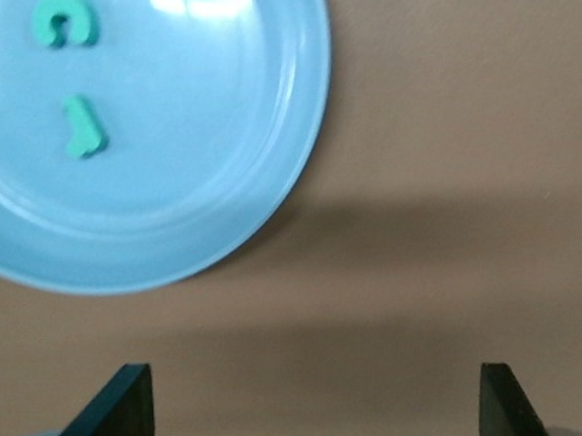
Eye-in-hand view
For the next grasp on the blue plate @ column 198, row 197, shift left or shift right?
Left
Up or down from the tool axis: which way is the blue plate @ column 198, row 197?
Up
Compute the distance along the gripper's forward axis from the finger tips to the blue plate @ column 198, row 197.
Approx. 82 mm
